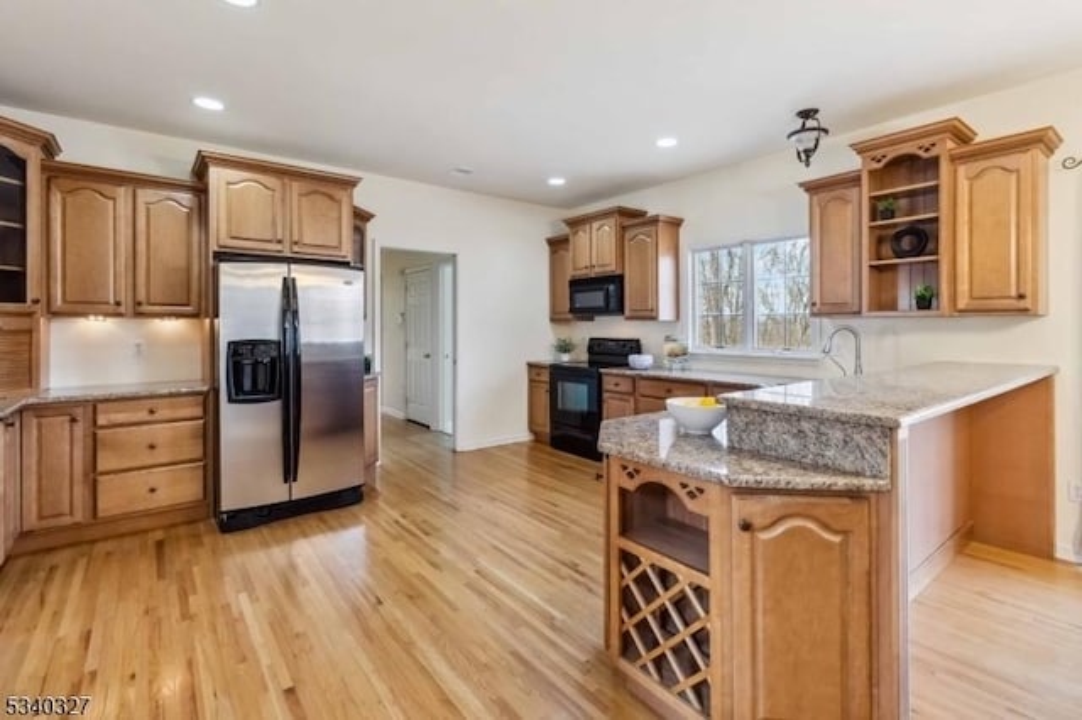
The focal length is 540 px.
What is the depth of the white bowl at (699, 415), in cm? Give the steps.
Endpoints: (665, 408), (726, 408)
Real size ≈ 23.8 cm
Size in pixels = 726 - 665 = 61 px
Depth = focal length × real size / size in pixels = 540 × 23.8 / 61 = 210.7 cm
